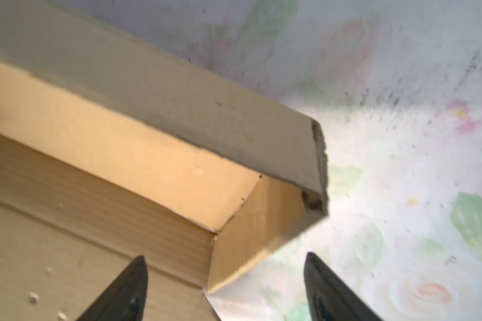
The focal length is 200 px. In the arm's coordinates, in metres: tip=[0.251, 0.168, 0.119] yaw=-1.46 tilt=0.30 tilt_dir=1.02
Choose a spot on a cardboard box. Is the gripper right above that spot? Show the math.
Cardboard box: at (120, 157)
Going straight down, the gripper lands at: (241, 190)
Error right in the picture: about -0.104 m
Error up in the picture: about 0.019 m
Picture right, in the arm's axes = (cos(yaw), sin(yaw)) = (cos(-1.46), sin(-1.46)) = (0.111, -0.994)
Picture up, in the arm's axes = (-sin(yaw), cos(yaw)) = (0.994, 0.111)
Move = error right * picture right + error up * picture up = -0.104 * (0.111, -0.994) + 0.019 * (0.994, 0.111) = (0.007, 0.105) m
New position = tip + move = (0.251, 0.168) + (0.007, 0.105) = (0.258, 0.273) m
Distance to move = sqrt(0.007^2 + 0.105^2) = 0.105 m
Lined up (within 0.02 m)? 0.105 >= 0.02, so no
